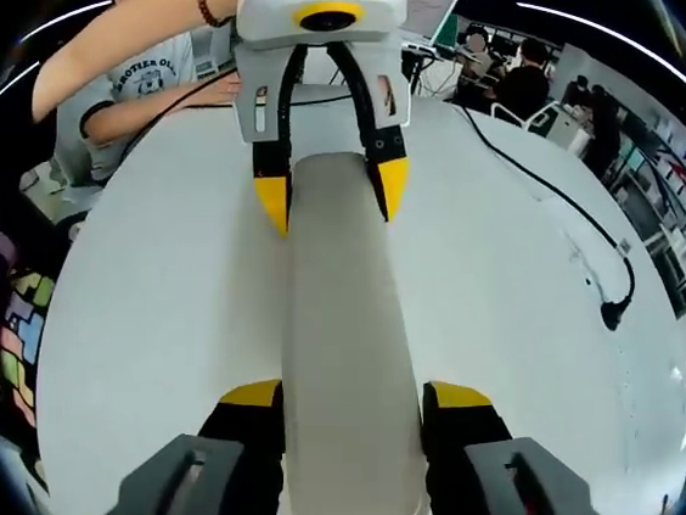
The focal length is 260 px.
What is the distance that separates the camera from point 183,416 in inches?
4.05

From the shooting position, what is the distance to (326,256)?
129mm

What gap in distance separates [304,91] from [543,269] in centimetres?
45.6

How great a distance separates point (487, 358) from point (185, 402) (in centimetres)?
19.1

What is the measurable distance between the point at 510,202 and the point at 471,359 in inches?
8.40

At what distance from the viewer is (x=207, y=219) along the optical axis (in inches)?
7.44

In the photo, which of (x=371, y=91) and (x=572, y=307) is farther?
(x=572, y=307)

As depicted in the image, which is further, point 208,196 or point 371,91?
point 208,196

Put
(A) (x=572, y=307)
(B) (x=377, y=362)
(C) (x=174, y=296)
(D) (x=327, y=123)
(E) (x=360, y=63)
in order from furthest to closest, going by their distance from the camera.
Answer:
(D) (x=327, y=123) → (A) (x=572, y=307) → (C) (x=174, y=296) → (E) (x=360, y=63) → (B) (x=377, y=362)

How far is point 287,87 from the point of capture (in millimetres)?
122

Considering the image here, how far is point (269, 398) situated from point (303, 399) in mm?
14

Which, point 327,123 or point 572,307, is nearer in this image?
point 572,307

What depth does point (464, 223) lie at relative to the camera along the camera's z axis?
22.0 centimetres

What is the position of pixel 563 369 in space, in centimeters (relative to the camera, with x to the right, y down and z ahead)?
(18.0, 9.1, 13.6)

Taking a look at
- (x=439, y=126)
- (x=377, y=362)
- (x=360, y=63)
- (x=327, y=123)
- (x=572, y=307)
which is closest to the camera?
(x=377, y=362)

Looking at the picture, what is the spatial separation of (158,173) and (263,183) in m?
0.188

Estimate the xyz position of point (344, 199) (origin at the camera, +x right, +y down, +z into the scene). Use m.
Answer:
(0.001, -0.036, 0.156)

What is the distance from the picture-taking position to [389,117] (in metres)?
0.138

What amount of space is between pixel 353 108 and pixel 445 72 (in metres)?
1.644

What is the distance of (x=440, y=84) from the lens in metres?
1.449

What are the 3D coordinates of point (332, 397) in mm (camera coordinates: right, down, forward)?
(-4, 53, 86)

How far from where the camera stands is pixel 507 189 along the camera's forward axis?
277mm

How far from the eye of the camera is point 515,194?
27.4 centimetres
